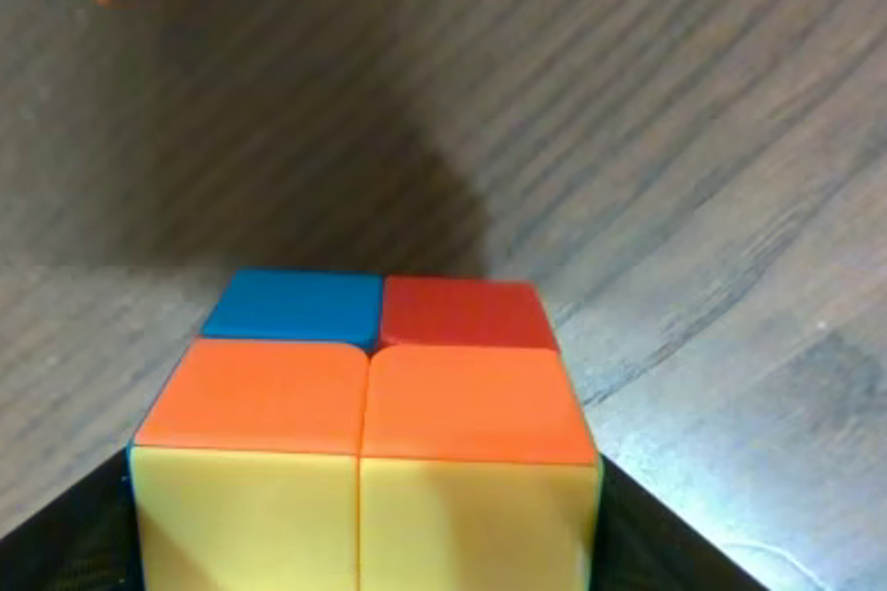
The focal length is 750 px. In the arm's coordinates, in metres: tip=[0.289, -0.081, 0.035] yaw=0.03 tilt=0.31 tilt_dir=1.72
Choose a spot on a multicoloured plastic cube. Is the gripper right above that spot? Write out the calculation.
Multicoloured plastic cube: at (367, 454)
Going straight down, the gripper lands at: (356, 508)
Offset right in the image: about 0.001 m
Offset up in the image: about 0.014 m
Image right, in the arm's axes = (cos(yaw), sin(yaw)) = (cos(0.03), sin(0.03)) = (1.000, 0.030)
Image up, in the arm's axes = (-sin(yaw), cos(yaw)) = (-0.030, 1.000)
Move = offset right * image right + offset up * image up = 0.001 * (1.000, 0.030) + 0.014 * (-0.030, 1.000) = (0.001, 0.014) m
Target = tip + move = (0.289, -0.081) + (0.001, 0.014) = (0.290, -0.067) m
Length of the move = sqrt(0.001^2 + 0.014^2) = 0.014 m
Lined up (within 0.02 m)? 0.014 < 0.02, so yes
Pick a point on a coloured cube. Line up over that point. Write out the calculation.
Coloured cube: at (443, 310)
Going straight down, the gripper lands at: (356, 508)
Offset right in the image: about 0.012 m
Offset up in the image: about 0.022 m
Image right, in the arm's axes = (cos(yaw), sin(yaw)) = (cos(0.03), sin(0.03)) = (1.000, 0.030)
Image up, in the arm's axes = (-sin(yaw), cos(yaw)) = (-0.030, 1.000)
Move = offset right * image right + offset up * image up = 0.012 * (1.000, 0.030) + 0.022 * (-0.030, 1.000) = (0.011, 0.022) m
Target = tip + move = (0.289, -0.081) + (0.011, 0.022) = (0.300, -0.059) m
Length of the move = sqrt(0.011^2 + 0.022^2) = 0.025 m
Lined up before moving (within 0.02 m)? 0.025 >= 0.02, so no
